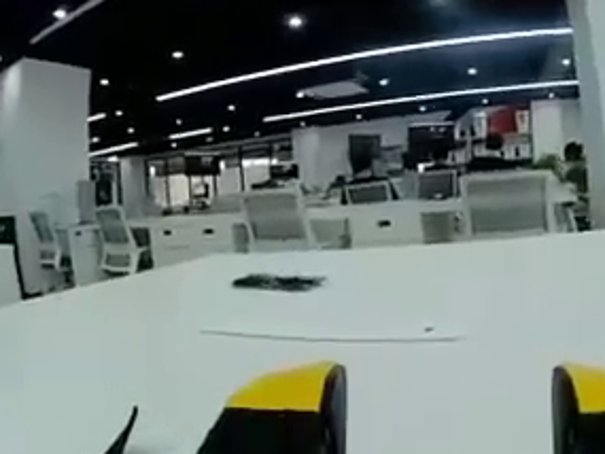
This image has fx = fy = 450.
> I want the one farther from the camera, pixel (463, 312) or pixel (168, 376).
pixel (463, 312)
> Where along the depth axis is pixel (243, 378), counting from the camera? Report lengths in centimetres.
about 35.0 centimetres
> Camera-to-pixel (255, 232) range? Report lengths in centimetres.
about 260.3 centimetres
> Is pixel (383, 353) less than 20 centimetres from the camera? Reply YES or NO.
NO
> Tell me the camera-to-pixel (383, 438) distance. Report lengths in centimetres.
about 23.4 centimetres
